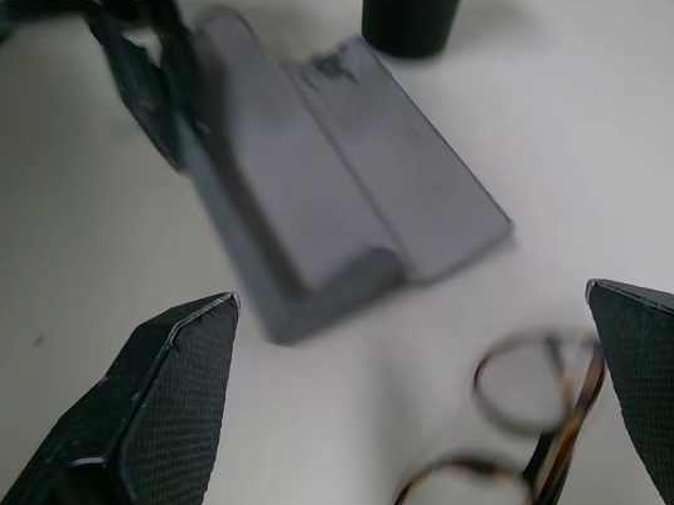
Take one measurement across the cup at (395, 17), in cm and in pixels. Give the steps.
True span ≈ 5.8 cm
Opposite edges: (362, 17), (454, 17)
Span in pixels = 454 − 362 = 92 px
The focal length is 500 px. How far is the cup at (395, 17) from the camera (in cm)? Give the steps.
Depth = focal length × true span / span in pixels = 500 × 5.8 / 92 = 31.5 cm
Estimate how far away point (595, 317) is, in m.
0.10
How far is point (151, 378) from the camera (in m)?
0.06
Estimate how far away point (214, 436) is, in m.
0.09
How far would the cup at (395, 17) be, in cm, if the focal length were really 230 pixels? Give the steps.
Depth = focal length × true span / span in pixels = 230 × 5.8 / 92 = 14.5 cm
